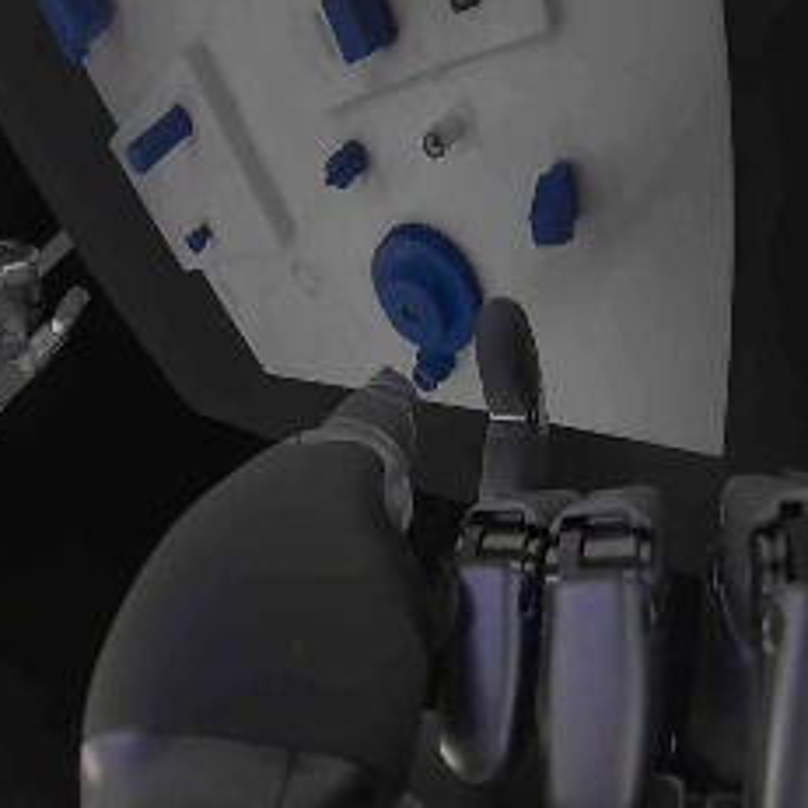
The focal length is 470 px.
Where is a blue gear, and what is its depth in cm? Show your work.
Pixel: (424, 285)
Edges: (389, 320), (465, 259)
Size in pixels = sqrt((465 - 389)^2 + (320 - 259)^2) = 97 px
Actual size: about 4.9 cm
Depth = focal length * actual size / size in pixels = 470 * 4.9 / 97 = 23.7 cm
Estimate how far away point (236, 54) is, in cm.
19.7
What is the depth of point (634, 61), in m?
0.12
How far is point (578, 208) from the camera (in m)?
0.17
